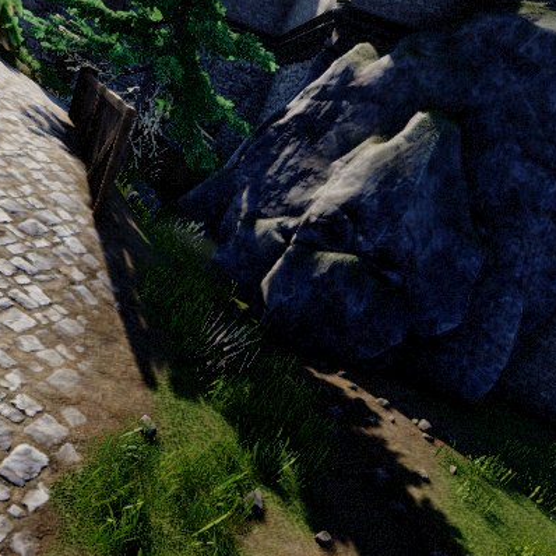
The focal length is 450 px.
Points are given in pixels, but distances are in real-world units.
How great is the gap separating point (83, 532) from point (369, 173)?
9.37 m

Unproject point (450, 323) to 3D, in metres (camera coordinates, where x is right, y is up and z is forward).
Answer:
(4.11, -1.13, 10.38)

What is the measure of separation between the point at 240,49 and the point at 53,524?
11.7m

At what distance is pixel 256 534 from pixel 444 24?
46.8ft

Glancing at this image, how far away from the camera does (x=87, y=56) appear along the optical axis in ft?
93.0

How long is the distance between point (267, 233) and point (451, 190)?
15.1ft

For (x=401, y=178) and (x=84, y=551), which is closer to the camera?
(x=84, y=551)

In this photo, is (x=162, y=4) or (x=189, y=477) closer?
(x=189, y=477)

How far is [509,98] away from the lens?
12.1m

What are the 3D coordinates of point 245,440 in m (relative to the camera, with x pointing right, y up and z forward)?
(-0.41, -2.10, 5.52)

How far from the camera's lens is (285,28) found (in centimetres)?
2363

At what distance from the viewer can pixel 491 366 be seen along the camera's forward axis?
1110cm

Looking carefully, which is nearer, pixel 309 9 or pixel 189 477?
pixel 189 477

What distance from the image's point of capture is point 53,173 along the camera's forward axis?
27.7 feet

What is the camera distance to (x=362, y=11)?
49.3 ft

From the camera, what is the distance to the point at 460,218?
1084 cm

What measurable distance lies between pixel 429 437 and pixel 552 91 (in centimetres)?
990

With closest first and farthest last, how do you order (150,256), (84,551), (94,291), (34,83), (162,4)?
1. (84,551)
2. (94,291)
3. (150,256)
4. (162,4)
5. (34,83)

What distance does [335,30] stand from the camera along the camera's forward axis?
620 inches

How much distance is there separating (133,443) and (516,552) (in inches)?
203

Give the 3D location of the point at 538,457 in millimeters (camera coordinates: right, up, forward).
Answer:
(5946, -4116, 9571)

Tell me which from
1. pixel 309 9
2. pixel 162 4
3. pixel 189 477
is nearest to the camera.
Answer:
pixel 189 477

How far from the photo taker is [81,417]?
182 inches
